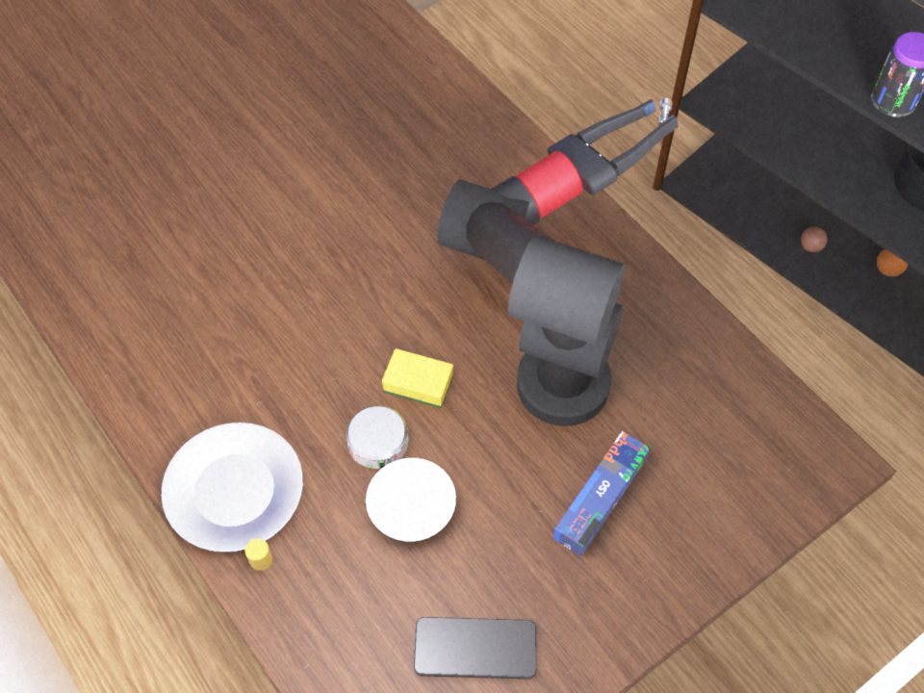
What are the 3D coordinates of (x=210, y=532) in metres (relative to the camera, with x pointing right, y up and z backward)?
(-0.335, -0.248, -1.547)

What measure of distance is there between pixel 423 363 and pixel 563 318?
36.8cm

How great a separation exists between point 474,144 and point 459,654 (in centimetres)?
84.6

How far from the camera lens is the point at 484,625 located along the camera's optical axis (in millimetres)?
1483

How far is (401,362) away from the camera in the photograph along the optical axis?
1656 millimetres

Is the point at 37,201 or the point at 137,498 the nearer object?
the point at 37,201

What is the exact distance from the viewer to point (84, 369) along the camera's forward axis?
5.546ft

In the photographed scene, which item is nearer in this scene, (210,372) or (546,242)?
(546,242)

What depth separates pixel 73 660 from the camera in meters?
2.159

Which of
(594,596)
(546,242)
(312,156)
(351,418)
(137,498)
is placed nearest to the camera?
(546,242)

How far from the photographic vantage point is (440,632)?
4.850ft

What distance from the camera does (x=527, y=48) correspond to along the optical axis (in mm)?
2972

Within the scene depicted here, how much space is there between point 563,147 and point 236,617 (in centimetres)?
81.6

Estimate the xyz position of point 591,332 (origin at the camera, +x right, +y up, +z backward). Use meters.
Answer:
(0.148, 0.016, -1.332)

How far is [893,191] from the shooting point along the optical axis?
236.6cm

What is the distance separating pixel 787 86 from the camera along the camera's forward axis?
2516 mm

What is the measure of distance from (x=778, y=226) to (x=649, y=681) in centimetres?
110.1

